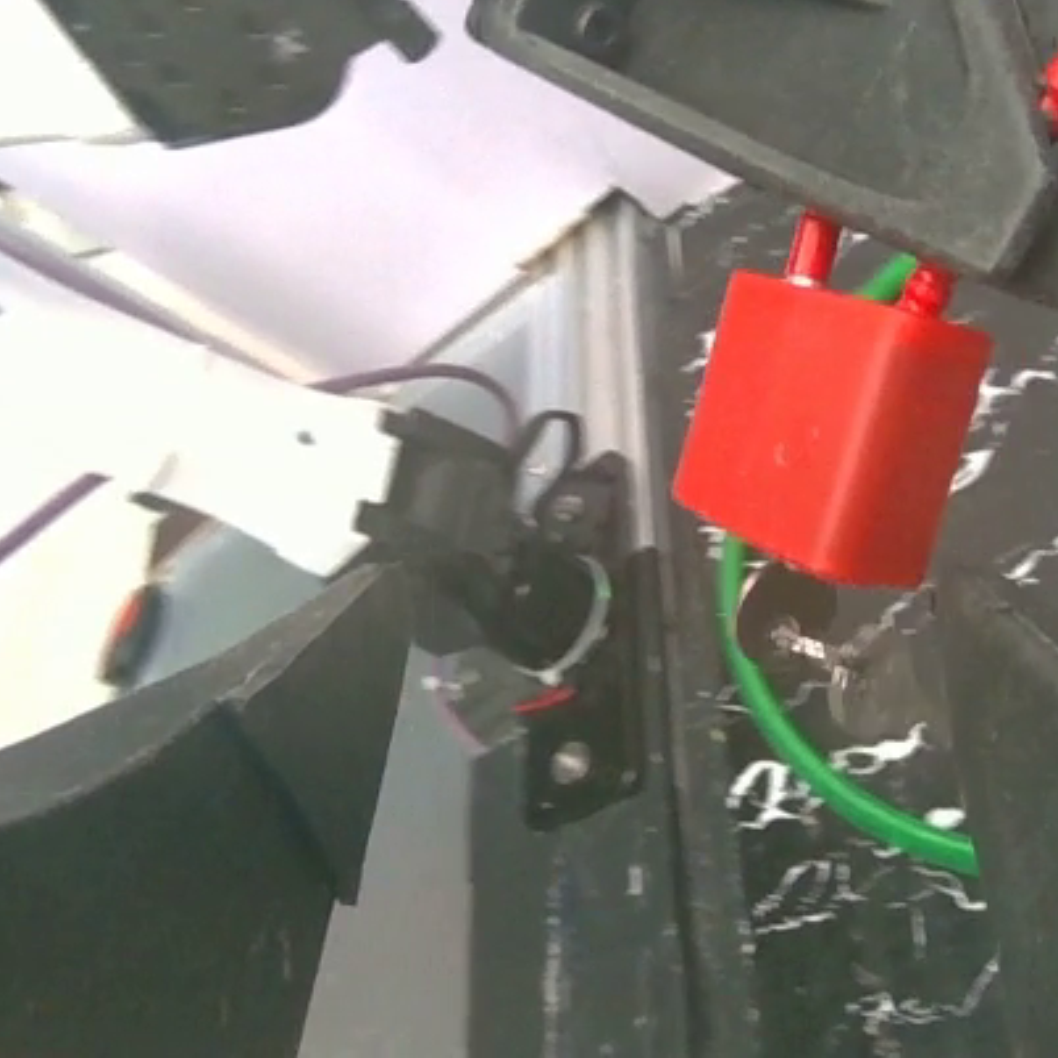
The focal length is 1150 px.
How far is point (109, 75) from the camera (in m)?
0.263
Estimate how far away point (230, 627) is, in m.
0.854
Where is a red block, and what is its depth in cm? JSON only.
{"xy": [827, 438], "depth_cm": 12.5}
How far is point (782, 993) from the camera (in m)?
0.408
